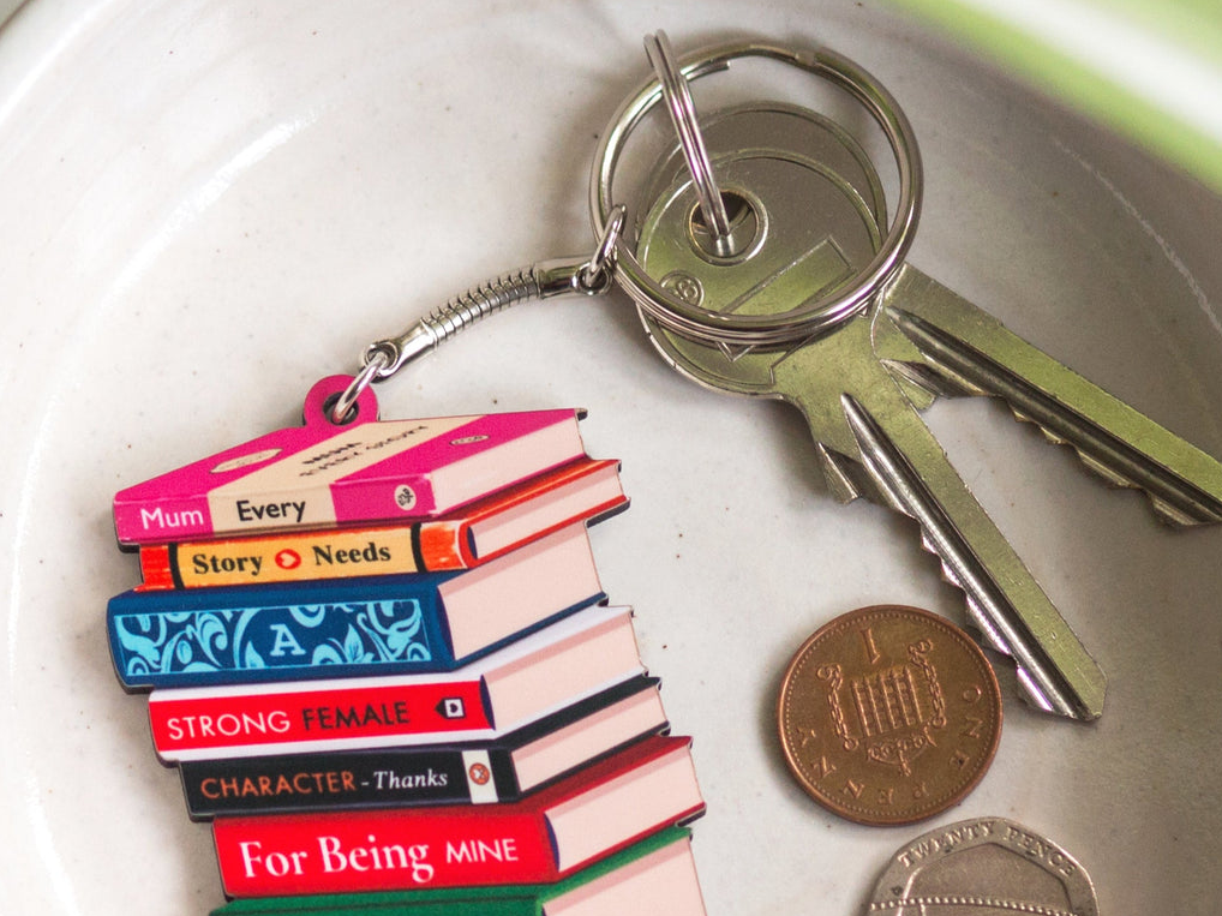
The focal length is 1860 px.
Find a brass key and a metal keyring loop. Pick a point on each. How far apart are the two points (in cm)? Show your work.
Brass key: at (880, 352), depth ≈ 16.8 cm
Metal keyring loop: at (814, 309), depth ≈ 16.5 cm
Gap across the image ≈ 0.7 cm
Depth gap = 16.8 - 16.5 = 0.3 cm
Total distance = √(gap across the image² + depth gap²) = √(0.7² + 0.3²) = 0.8 cm
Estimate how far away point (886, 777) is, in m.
0.166
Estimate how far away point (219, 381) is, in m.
0.172
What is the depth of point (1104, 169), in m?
0.167
